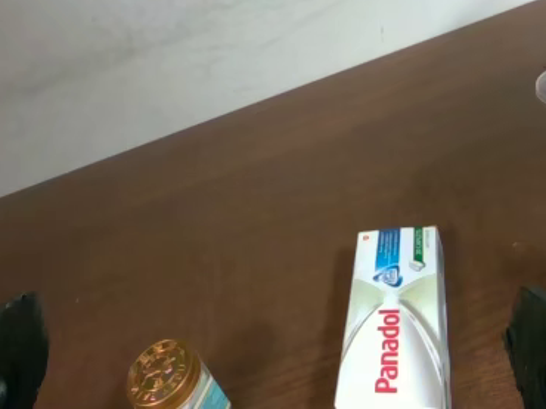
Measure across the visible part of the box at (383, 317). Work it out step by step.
Real size ≈ 5.1 cm
Edges: (347, 317), (444, 317)
Size in the image = 444 - 347 = 97 px
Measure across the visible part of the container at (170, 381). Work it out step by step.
Real size ≈ 4.3 cm
Edges: (129, 374), (210, 374)
Size in the image = 210 - 129 = 81 px
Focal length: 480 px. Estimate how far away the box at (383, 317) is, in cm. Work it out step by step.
Distance from the camera = focal length × real size / size in the image = 480 × 5.1 / 97 = 25.2 cm
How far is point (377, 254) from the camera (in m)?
0.299
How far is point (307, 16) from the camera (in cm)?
59.0
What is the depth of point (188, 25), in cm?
58.3
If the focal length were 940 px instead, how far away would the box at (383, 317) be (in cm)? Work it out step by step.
Distance from the camera = focal length × real size / size in the image = 940 × 5.1 / 97 = 49.4 cm
